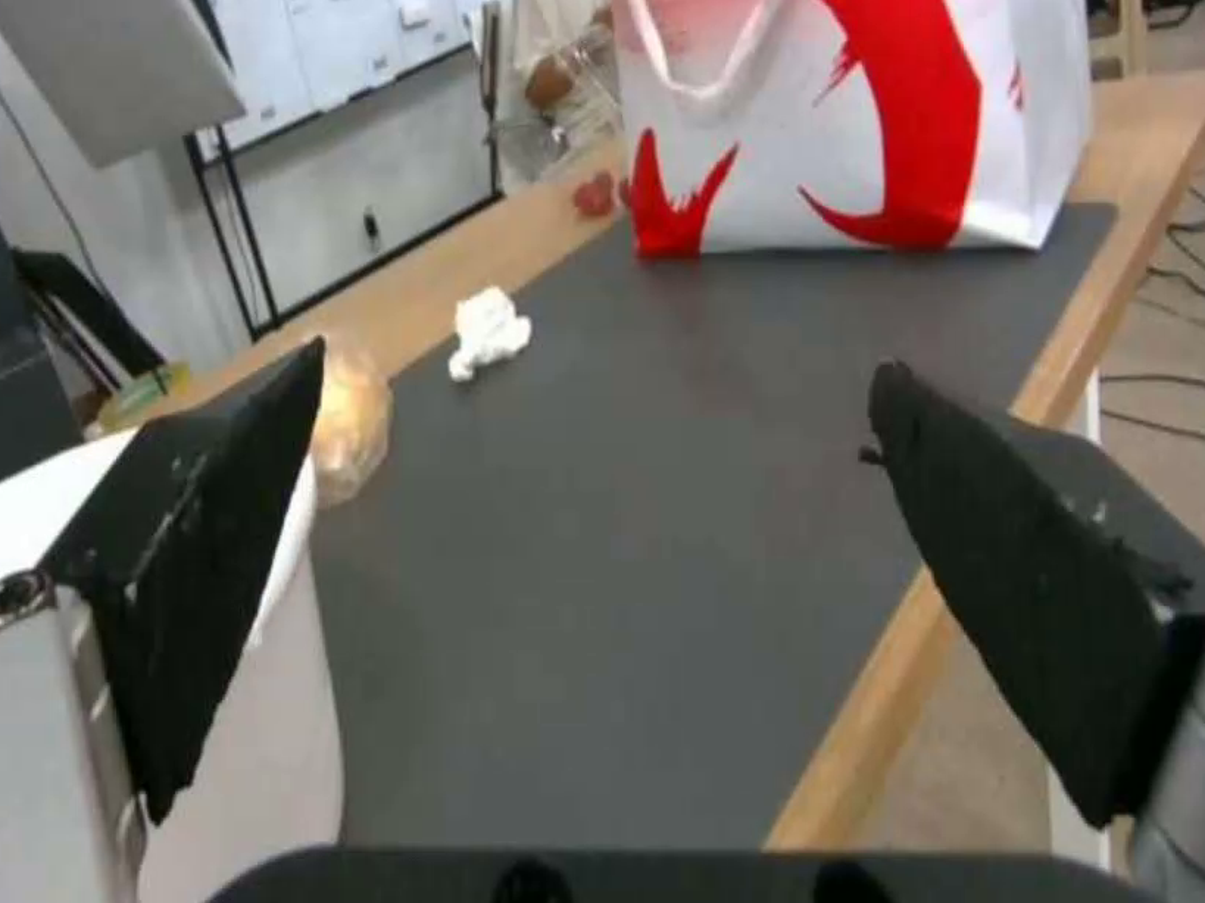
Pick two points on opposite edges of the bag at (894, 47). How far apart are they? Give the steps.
True size ≈ 30.9 cm
Opposite edges: (619, 55), (1086, 43)
Size in pixels = √((1086 - 619)² + (55 - 43)²) = 467 px
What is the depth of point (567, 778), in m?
0.240
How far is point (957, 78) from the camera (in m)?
0.406
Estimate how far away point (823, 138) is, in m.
0.448
